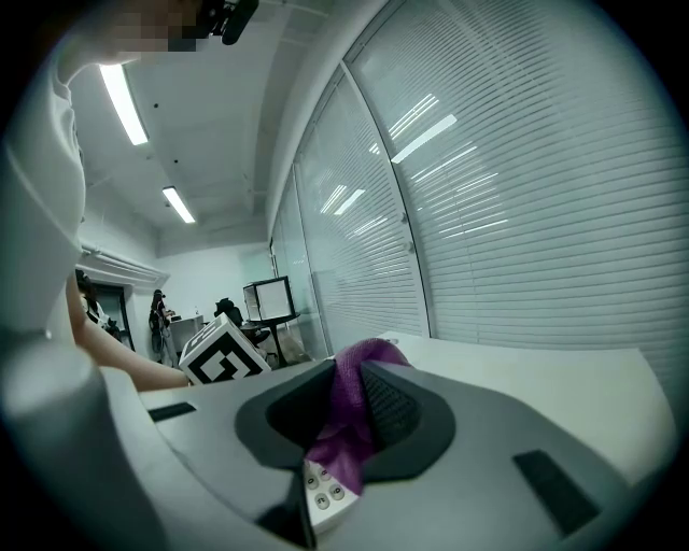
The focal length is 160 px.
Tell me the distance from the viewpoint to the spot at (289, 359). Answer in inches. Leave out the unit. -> 89.9
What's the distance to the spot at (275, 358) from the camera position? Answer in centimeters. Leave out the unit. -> 238.2
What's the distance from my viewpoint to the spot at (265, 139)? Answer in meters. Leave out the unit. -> 1.983
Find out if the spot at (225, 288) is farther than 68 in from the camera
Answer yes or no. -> Yes.
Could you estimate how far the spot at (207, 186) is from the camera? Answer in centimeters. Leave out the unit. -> 245.9
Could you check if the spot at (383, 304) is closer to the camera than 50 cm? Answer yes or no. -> No.
